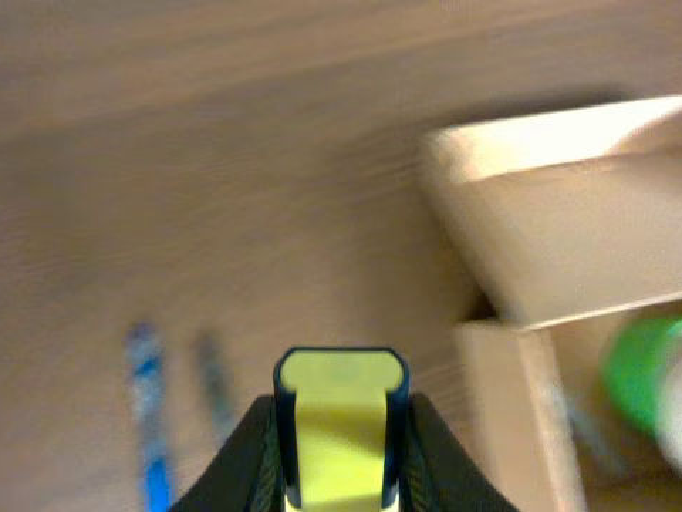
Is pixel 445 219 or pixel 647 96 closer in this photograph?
pixel 445 219

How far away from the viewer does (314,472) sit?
0.083 m

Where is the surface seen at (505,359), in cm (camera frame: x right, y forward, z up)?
(9.0, 25.1, -5.6)

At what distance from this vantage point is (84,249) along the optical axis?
12.45 inches

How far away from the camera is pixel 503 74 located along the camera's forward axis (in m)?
0.354

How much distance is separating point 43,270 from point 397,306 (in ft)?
0.794

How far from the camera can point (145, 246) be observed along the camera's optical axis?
12.57 inches

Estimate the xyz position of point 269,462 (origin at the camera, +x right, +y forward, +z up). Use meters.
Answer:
(-0.011, 0.072, -0.032)

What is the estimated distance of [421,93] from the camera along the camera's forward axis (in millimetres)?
348

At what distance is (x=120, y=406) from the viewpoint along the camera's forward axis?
0.305 metres

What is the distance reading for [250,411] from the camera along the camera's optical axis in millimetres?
85

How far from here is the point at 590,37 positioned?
364 millimetres

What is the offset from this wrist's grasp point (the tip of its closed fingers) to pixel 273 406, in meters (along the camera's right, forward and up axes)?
(-0.013, -0.009, 0.006)

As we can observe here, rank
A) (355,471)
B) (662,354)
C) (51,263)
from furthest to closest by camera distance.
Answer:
(51,263) → (662,354) → (355,471)

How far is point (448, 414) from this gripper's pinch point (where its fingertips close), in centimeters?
24.7

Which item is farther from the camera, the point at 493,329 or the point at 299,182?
the point at 299,182

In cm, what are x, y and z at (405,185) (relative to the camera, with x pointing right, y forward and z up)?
(4.7, 33.8, 5.1)

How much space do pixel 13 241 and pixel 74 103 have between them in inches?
4.11

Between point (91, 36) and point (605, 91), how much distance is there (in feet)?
1.287

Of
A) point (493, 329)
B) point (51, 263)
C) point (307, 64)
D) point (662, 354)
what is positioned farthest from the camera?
point (307, 64)

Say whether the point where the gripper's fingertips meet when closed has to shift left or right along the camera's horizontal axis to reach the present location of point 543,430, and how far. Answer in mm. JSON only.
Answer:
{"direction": "right", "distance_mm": 99}

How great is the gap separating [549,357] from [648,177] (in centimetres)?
13.8

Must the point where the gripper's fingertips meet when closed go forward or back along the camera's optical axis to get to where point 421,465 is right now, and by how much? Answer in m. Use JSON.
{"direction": "back", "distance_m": 0.030}

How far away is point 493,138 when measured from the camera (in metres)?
0.313

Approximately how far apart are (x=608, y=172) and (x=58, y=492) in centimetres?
41.3

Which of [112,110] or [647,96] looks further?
[647,96]

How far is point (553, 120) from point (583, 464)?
24.2 centimetres
